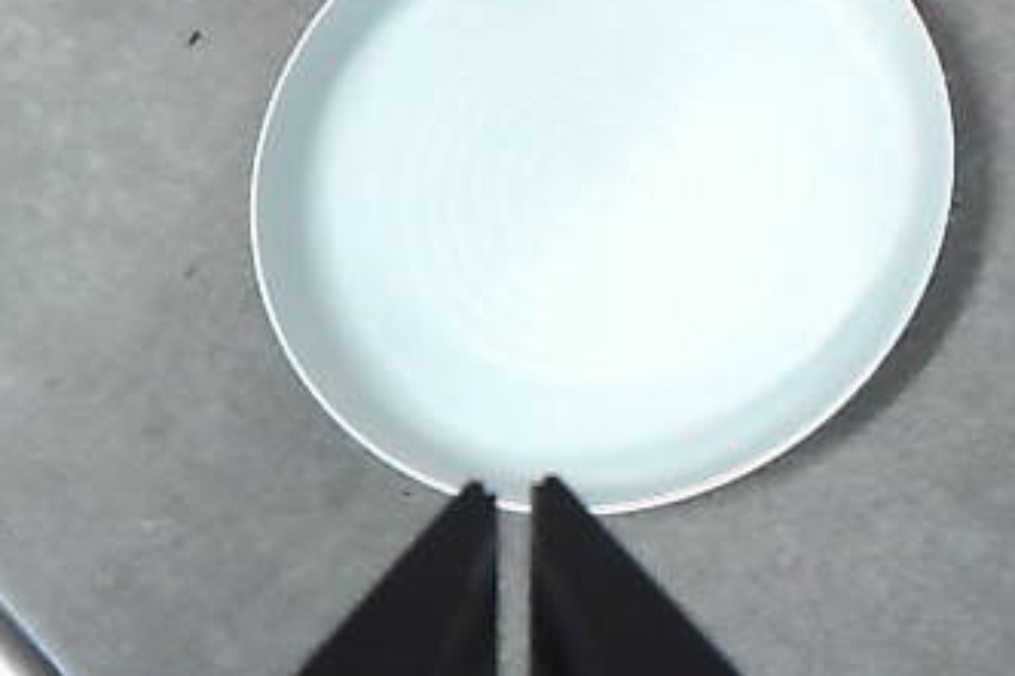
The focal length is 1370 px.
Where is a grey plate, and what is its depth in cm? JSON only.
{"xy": [420, 383], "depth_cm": 36.0}
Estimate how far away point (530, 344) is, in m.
0.358
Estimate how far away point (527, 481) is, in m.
0.339
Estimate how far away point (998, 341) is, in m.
0.332
